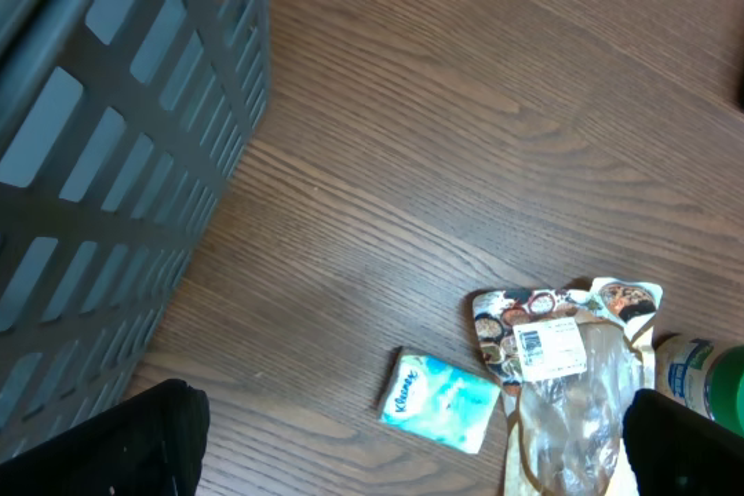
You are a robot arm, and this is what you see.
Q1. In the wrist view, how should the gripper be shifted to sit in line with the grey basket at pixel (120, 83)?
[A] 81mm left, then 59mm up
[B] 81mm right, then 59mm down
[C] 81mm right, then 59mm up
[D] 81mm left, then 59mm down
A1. A

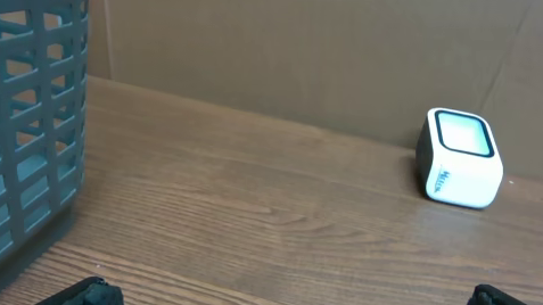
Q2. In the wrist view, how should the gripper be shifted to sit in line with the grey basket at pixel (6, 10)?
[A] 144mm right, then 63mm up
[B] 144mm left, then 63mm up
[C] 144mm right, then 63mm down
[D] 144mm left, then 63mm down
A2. B

